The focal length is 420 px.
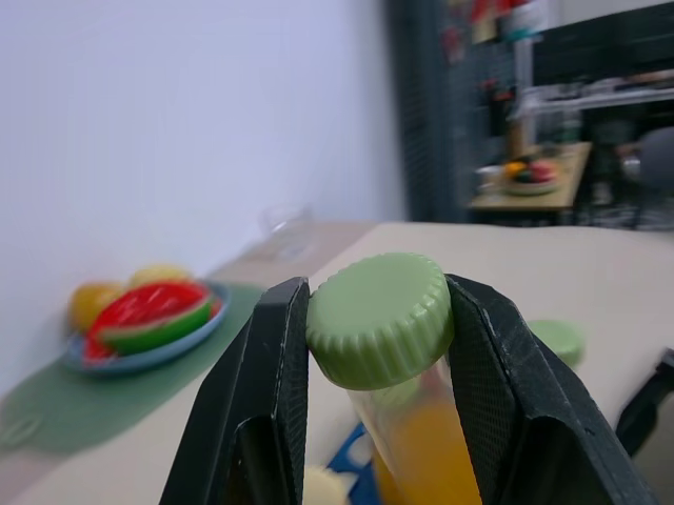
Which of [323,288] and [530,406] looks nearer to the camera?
[530,406]

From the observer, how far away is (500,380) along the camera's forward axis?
0.062 meters

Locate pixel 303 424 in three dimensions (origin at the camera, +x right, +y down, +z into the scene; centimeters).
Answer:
(-0.6, 3.2, 7.8)

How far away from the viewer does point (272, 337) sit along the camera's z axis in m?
0.072

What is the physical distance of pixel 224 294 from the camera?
0.544m

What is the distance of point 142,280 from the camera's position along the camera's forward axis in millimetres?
537

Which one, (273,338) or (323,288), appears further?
(323,288)

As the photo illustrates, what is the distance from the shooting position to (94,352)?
45.6 cm

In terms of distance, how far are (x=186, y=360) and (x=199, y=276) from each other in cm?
24.8

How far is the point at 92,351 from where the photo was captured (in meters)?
0.459

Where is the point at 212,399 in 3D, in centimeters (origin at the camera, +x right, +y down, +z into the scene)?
(-1.9, 2.2, 6.3)

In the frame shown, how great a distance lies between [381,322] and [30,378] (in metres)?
0.582

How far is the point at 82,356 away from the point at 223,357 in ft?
1.589

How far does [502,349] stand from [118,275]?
616 mm

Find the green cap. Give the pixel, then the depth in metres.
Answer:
(381, 317), 0.079 metres

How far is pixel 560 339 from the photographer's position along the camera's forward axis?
21.6 centimetres

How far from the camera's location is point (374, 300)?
0.085m
